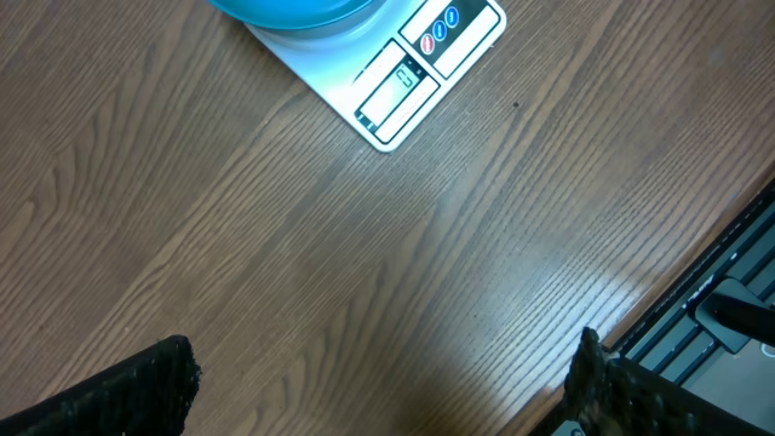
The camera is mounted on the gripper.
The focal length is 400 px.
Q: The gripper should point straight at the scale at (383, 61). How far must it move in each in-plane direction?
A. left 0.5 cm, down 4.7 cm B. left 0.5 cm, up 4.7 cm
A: B
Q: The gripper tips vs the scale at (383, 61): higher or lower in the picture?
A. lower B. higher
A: A
